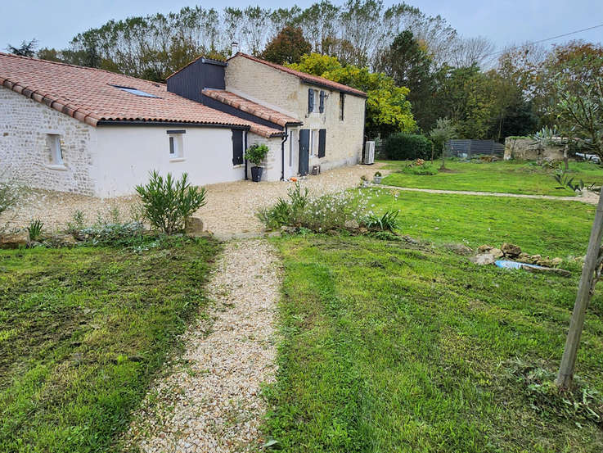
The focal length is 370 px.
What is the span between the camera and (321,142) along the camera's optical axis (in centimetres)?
2090

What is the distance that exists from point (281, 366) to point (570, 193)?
15121mm

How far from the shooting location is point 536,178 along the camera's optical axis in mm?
19069

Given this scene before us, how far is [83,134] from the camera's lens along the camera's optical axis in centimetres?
1005

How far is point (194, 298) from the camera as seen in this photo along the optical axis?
435 centimetres

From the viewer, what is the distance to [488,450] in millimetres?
2382

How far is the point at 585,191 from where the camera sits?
1617 centimetres

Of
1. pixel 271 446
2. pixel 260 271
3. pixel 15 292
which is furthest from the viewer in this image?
pixel 260 271

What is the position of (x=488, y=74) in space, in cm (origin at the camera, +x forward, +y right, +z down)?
(3448, 1643, -1375)

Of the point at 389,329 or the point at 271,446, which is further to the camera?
the point at 389,329

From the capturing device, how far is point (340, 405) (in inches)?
107

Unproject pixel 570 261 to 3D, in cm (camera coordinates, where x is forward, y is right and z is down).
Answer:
(638, 422, 53)

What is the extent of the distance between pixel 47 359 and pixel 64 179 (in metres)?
9.82

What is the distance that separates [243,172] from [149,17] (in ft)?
85.2

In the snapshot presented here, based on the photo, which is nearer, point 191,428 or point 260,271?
point 191,428

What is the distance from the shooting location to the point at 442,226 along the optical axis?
30.4 ft

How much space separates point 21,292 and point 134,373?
2226mm

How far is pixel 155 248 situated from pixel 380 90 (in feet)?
82.7

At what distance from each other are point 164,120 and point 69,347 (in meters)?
10.1

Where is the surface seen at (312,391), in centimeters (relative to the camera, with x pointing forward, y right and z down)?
(286, 6, 123)

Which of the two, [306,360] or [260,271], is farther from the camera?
[260,271]

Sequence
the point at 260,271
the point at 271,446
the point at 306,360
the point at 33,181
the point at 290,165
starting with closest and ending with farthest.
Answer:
1. the point at 271,446
2. the point at 306,360
3. the point at 260,271
4. the point at 33,181
5. the point at 290,165

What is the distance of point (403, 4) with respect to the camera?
33.7 metres
